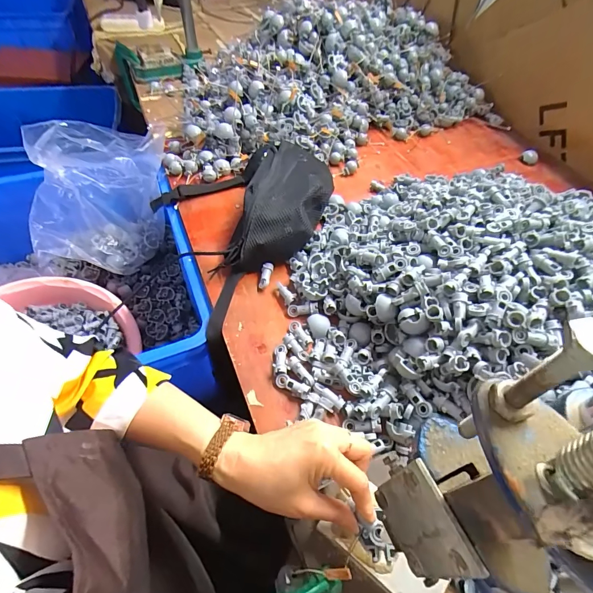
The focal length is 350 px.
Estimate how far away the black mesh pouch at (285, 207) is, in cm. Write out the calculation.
Edges: (304, 148), (241, 273)
Real size ≈ 24.5 cm
Size in pixels = √((304 - 241)² + (273 - 148)²) = 140 px
Distance from the camera = focal length · real size / size in pixels = 350 · 24.5 / 140 = 61.2 cm
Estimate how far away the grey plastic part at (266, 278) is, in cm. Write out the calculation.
Edges: (269, 262), (261, 290)
Real size ≈ 4.4 cm
Size in pixels = √((269 - 261)² + (290 - 262)²) = 29 px
Distance from the camera = focal length · real size / size in pixels = 350 · 4.4 / 29 = 53.1 cm
